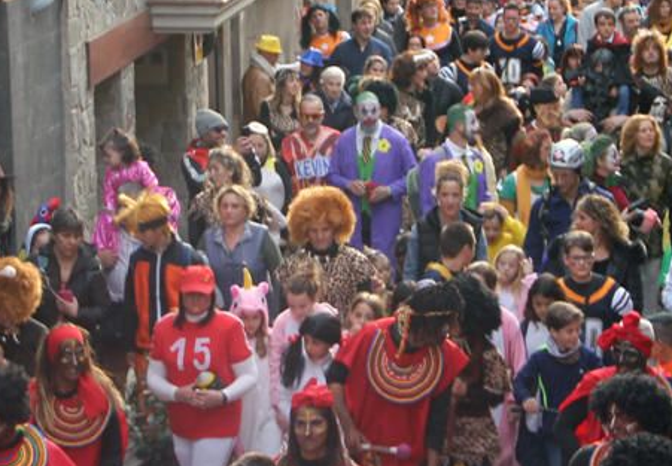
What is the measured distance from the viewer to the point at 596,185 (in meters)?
15.4

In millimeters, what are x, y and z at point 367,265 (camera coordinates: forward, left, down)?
(13000, -166, 174)

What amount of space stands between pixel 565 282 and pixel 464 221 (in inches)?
74.9

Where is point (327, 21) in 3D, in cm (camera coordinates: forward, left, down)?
(2109, 8, -181)

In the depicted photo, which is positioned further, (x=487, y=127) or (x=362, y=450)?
(x=487, y=127)

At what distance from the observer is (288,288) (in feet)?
40.4

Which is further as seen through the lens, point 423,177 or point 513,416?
point 423,177

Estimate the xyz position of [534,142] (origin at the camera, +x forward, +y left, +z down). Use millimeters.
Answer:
(15645, -1258, -576)

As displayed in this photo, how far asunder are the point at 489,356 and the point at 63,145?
21.6ft

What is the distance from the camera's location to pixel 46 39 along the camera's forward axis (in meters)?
17.5

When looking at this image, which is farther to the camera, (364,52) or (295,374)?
(364,52)

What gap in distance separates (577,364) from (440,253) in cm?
160

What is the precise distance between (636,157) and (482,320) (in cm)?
406

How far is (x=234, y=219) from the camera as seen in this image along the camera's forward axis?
1342 cm

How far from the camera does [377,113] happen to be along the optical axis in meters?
16.4

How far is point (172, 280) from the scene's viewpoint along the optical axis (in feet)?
42.3

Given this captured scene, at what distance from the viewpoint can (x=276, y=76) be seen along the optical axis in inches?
749

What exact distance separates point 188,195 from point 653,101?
146 inches

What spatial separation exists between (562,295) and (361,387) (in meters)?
1.58

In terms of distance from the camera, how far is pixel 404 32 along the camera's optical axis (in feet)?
77.5

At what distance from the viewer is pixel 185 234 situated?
674 inches

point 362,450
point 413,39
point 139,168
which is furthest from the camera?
point 413,39

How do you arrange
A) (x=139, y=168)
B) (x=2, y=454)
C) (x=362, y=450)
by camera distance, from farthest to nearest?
(x=139, y=168) > (x=362, y=450) > (x=2, y=454)
